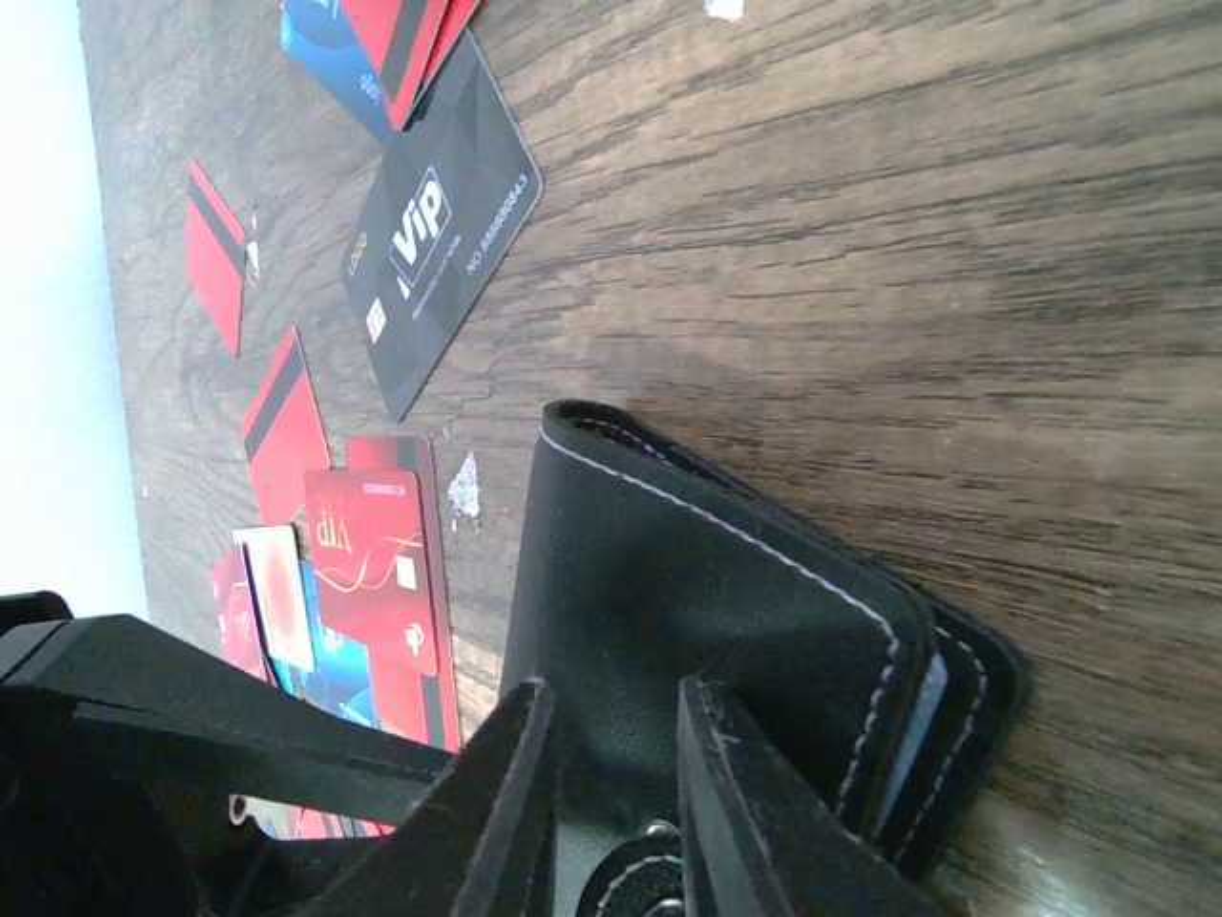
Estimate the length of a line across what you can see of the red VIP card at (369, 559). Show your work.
True size ≈ 5.4 cm
Edge pixels: (360, 473), (380, 655)
Size in the image = √((380 − 360)² + (655 − 473)²) = 183 px
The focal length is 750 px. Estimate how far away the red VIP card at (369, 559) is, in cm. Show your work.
Depth = focal length × true size / size in the image = 750 × 5.4 / 183 = 22.1 cm
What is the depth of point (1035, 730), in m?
0.08
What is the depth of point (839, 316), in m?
0.10
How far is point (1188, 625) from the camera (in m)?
0.07
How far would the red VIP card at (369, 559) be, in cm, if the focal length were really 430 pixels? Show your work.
Depth = focal length × true size / size in the image = 430 × 5.4 / 183 = 12.7 cm
